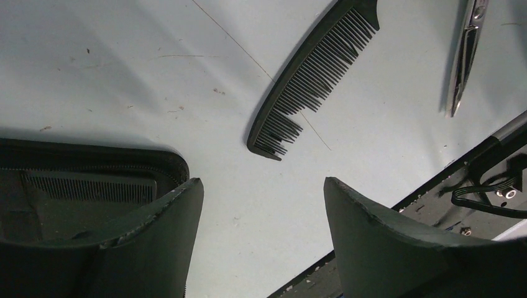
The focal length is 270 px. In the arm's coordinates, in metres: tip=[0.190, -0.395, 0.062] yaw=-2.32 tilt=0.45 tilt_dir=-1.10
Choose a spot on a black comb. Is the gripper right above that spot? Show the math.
Black comb: at (339, 37)
Spot straight below the gripper: (252, 147)
Error right in the image ≈ 0.056 m
Error up in the image ≈ 0.073 m
Image right, in the arm's axes = (cos(yaw), sin(yaw)) = (cos(-2.32), sin(-2.32)) = (-0.681, -0.732)
Image up, in the arm's axes = (-sin(yaw), cos(yaw)) = (0.732, -0.681)
Move = error right × image right + error up × image up = 0.056 × (-0.681, -0.732) + 0.073 × (0.732, -0.681) = (0.015, -0.091) m
Goal = tip + move = (0.190, -0.395) + (0.015, -0.091) = (0.205, -0.486) m
Distance to move = √(0.015² + (-0.091)²) = 0.092 m
Lined up (within 0.02 m)? 0.092 ≥ 0.02, so no
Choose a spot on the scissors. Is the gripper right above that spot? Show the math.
Scissors: at (469, 48)
Spot straight below the gripper: (252, 147)
Error right in the image ≈ 0.148 m
Error up in the image ≈ 0.065 m
Image right, in the arm's axes = (cos(yaw), sin(yaw)) = (cos(-2.32), sin(-2.32)) = (-0.681, -0.732)
Image up, in the arm's axes = (-sin(yaw), cos(yaw)) = (0.732, -0.681)
Move = error right × image right + error up × image up = 0.148 × (-0.681, -0.732) + 0.065 × (0.732, -0.681) = (-0.053, -0.153) m
Goal = tip + move = (0.190, -0.395) + (-0.053, -0.153) = (0.137, -0.548) m
Distance to move = √((-0.053)² + (-0.153)²) = 0.162 m
Lined up (within 0.02 m)? 0.162 ≥ 0.02, so no
